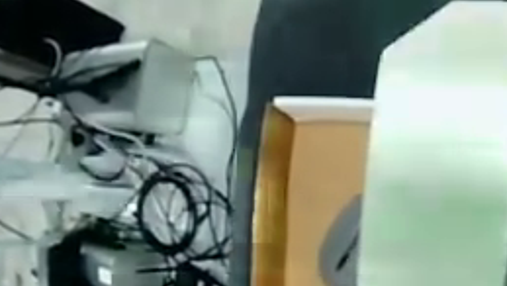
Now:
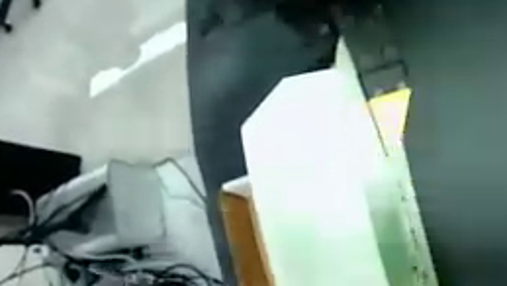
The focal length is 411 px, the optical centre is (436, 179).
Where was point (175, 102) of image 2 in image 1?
[237, 4]
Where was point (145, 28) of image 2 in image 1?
out of view
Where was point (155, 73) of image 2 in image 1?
out of view
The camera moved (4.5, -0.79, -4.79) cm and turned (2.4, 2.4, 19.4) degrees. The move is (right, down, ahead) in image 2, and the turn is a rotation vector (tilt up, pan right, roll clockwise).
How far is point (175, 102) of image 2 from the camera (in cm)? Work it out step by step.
Match in image 1: (237, 4)
Lens distortion: too large to triangulate
Depth by eye ≈ 114.1 cm
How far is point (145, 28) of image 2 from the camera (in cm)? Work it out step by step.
Match in image 1: out of view, so can't triangulate
Depth by eye ≈ 119.6 cm
